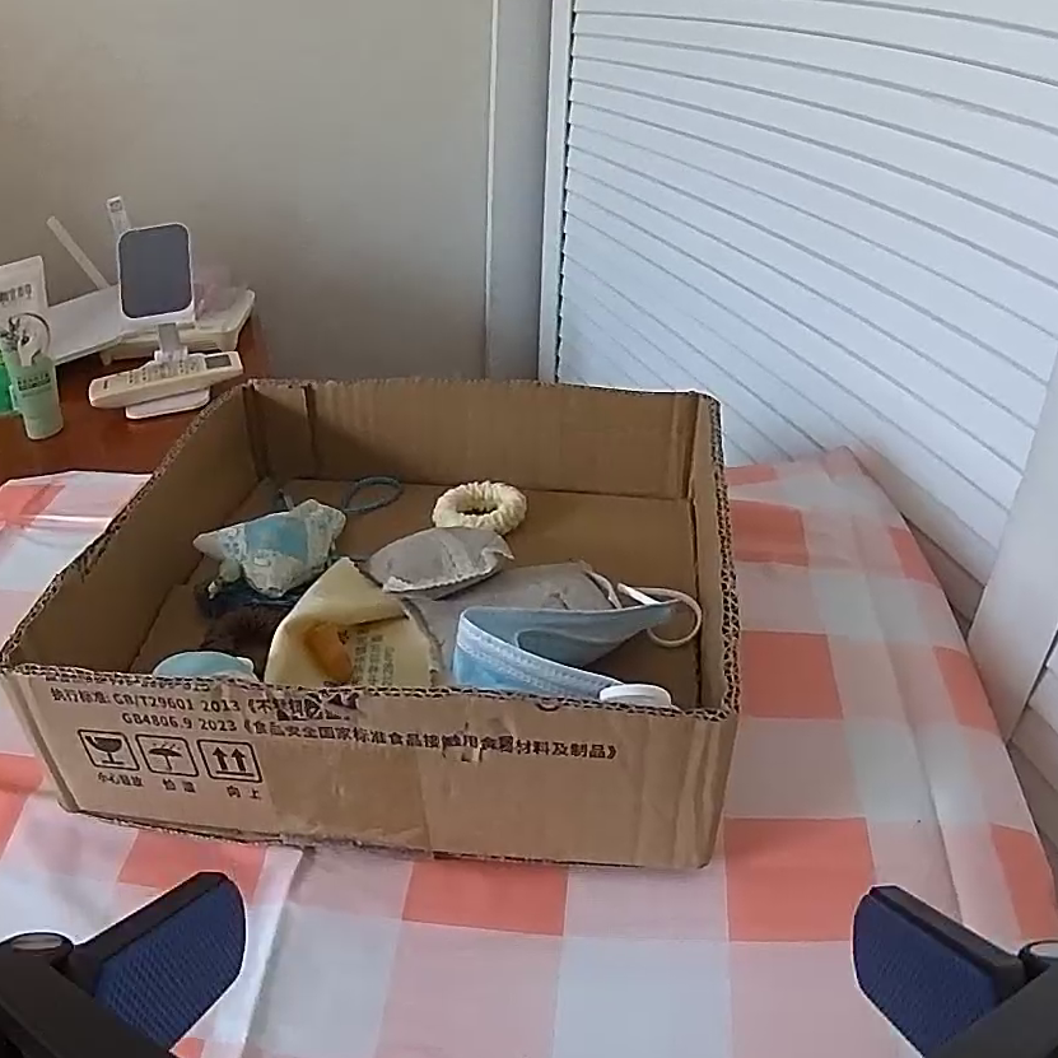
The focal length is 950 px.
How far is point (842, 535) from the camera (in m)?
0.50
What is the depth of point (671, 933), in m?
0.31
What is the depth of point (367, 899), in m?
0.32
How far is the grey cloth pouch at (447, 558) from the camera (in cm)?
40.2
